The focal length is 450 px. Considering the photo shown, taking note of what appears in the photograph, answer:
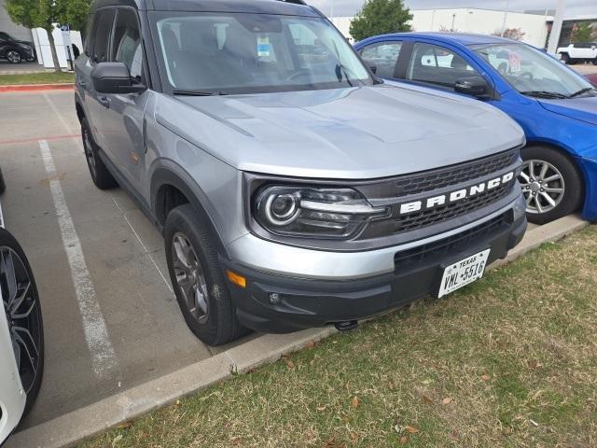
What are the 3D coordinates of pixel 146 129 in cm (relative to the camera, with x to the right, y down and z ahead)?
(-91, -57, 269)

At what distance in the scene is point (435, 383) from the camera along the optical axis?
2326 millimetres

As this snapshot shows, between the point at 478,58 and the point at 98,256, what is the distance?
4076 millimetres

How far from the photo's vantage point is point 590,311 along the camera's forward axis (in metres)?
2.92

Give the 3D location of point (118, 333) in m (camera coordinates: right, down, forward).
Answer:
(-1.11, 0.67, 2.76)

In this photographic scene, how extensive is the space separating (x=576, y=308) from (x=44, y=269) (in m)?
3.84

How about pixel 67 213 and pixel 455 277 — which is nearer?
pixel 455 277

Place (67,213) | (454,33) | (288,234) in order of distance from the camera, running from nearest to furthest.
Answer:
(288,234), (67,213), (454,33)

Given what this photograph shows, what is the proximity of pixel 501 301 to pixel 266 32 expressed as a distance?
7.98ft

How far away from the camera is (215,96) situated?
2.55 meters

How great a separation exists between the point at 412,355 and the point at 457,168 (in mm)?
1075

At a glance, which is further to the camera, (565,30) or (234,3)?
(565,30)

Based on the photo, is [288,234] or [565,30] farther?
[565,30]

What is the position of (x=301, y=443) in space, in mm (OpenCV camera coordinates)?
(15, 978, 1994)

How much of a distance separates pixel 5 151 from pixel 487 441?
7454 mm

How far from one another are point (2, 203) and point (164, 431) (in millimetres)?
3949

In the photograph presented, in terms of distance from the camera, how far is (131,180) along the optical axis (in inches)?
131

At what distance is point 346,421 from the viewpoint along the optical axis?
2.10 metres

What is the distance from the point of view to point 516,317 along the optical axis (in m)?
2.84

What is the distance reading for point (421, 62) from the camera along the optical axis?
16.7 feet

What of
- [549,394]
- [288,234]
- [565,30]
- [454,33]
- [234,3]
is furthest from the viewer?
[565,30]

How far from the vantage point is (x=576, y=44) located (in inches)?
1537

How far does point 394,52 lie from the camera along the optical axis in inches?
212
